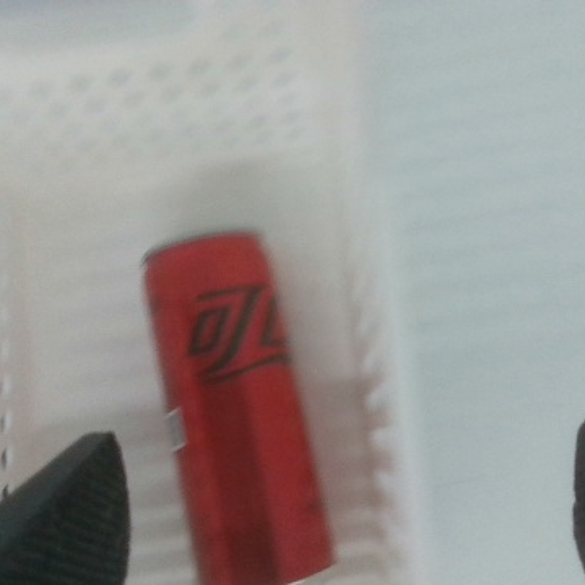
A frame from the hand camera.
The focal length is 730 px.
Fingertips: closer than 0.3 m to the red soda can @ 255,506?
yes

